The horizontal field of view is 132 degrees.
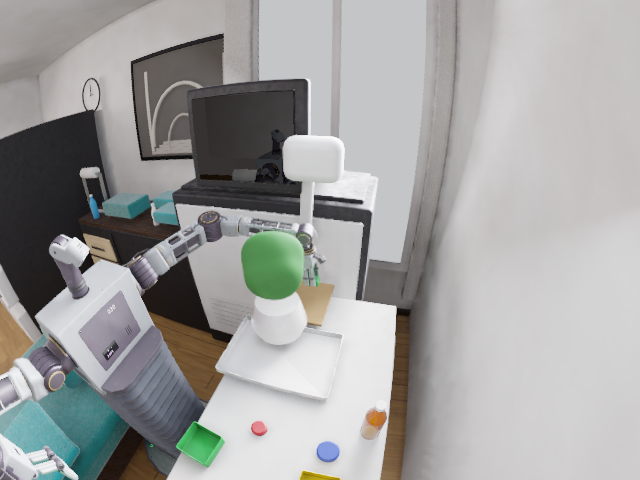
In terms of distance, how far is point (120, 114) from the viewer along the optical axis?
218.9 cm

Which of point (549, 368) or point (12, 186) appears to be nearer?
point (549, 368)

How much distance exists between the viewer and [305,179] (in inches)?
45.55

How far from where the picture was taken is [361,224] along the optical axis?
133.7 centimetres

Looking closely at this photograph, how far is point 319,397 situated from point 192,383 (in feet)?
4.830

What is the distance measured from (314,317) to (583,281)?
105.9 centimetres

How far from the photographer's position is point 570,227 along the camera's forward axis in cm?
42.0

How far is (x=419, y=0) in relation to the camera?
1.246 m

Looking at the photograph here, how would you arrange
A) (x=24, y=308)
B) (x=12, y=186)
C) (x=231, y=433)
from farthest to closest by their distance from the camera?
(x=24, y=308) → (x=12, y=186) → (x=231, y=433)

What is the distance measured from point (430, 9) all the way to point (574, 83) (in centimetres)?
145.1

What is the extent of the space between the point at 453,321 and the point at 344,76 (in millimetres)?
1625

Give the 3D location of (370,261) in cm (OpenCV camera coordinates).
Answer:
(42.0, 17.9, 228.0)

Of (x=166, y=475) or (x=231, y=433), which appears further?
(x=166, y=475)

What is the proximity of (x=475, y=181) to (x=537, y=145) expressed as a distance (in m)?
0.548

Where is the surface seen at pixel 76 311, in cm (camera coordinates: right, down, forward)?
(-69.4, 20.4, 55.8)

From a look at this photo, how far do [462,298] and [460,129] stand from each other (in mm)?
939

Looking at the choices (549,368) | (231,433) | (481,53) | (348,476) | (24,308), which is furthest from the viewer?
(24,308)

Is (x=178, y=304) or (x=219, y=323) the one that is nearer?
(x=219, y=323)

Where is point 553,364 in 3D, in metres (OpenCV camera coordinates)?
(0.489, 0.261, 0.395)

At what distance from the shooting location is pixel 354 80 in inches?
64.60

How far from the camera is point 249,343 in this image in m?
1.101

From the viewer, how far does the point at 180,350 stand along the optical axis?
207.0 cm

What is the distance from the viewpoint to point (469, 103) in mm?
1172
